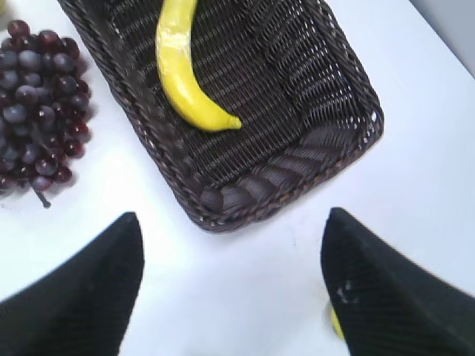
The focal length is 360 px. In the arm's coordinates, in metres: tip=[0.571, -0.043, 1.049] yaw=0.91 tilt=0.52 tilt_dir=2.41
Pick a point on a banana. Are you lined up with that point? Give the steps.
Banana: at (182, 89)
Where the gripper would land: (223, 217)
Gap right in the picture ≈ -0.037 m
Gap up in the picture ≈ 0.117 m
Picture right, in the arm's axes = (cos(yaw), sin(yaw)) = (cos(0.91), sin(0.91)) = (0.614, 0.790)
Picture up, in the arm's axes = (-sin(yaw), cos(yaw)) = (-0.790, 0.614)
Move = gap right * picture right + gap up * picture up = -0.037 * (0.614, 0.790) + 0.117 * (-0.790, 0.614) = (-0.115, 0.043) m
Goal = tip + move = (0.571, -0.043) + (-0.115, 0.043) = (0.456, 0.000) m
Distance to move = sqrt((-0.115)^2 + 0.043^2) = 0.123 m
Lined up (within 0.02 m)? 0.123 >= 0.02, so no
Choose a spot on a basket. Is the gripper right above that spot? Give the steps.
Basket: at (276, 61)
Where the gripper would land: (223, 217)
Gap right in the picture ≈ 0.057 m
Gap up in the picture ≈ 0.157 m
Picture right, in the arm's axes = (cos(yaw), sin(yaw)) = (cos(0.91), sin(0.91)) = (0.614, 0.790)
Picture up, in the arm's axes = (-sin(yaw), cos(yaw)) = (-0.790, 0.614)
Move = gap right * picture right + gap up * picture up = 0.057 * (0.614, 0.790) + 0.157 * (-0.790, 0.614) = (-0.089, 0.141) m
Goal = tip + move = (0.571, -0.043) + (-0.089, 0.141) = (0.482, 0.098) m
Distance to move = sqrt((-0.089)^2 + 0.141^2) = 0.167 m
Lined up (within 0.02 m)? 0.167 >= 0.02, so no
